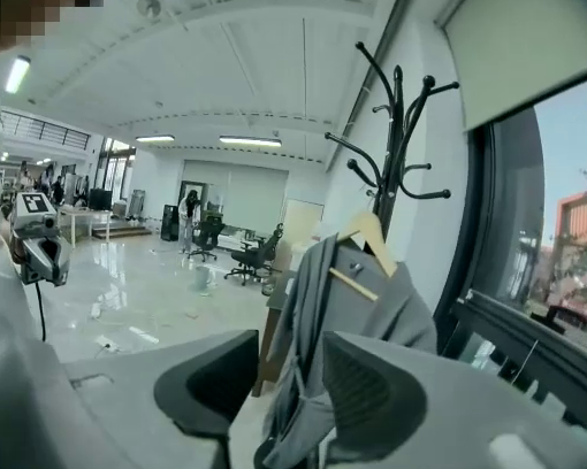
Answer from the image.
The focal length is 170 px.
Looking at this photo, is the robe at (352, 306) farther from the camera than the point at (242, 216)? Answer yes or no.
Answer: no
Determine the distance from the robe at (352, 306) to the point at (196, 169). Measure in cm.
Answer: 545.3
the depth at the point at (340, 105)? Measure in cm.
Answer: 209.0
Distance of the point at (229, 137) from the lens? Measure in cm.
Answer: 298.1
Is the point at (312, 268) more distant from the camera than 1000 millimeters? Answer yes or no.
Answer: no
